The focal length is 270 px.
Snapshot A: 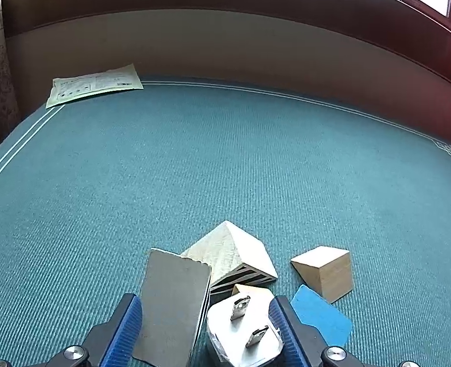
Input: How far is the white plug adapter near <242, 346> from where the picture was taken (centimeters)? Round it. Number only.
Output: 9
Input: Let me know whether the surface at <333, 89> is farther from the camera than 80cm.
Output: No.
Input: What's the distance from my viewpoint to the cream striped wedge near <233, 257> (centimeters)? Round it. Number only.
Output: 14
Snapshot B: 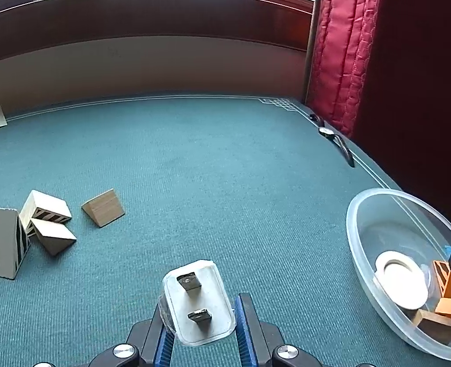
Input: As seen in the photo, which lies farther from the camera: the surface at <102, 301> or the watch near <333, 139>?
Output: watch near <333, 139>
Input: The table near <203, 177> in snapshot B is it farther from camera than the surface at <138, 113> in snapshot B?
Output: No.
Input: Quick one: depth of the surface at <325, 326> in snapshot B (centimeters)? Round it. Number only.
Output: 18
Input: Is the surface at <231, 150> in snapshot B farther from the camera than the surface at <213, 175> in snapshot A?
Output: Yes.
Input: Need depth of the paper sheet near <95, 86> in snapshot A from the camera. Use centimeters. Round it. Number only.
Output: 36
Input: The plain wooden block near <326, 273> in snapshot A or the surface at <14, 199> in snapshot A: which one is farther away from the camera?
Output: surface at <14, 199> in snapshot A
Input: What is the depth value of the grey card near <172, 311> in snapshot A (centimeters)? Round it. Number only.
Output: 11
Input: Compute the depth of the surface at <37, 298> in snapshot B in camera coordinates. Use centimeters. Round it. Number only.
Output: 16
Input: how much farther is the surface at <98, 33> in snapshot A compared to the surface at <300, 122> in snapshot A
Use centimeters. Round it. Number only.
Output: 8
